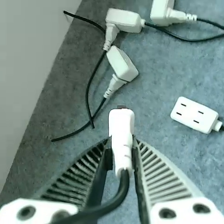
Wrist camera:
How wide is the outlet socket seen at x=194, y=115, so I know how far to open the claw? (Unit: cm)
3.0 cm
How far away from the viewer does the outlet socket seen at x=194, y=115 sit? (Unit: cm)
24.5 cm
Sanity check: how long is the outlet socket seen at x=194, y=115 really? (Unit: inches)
2.2 in
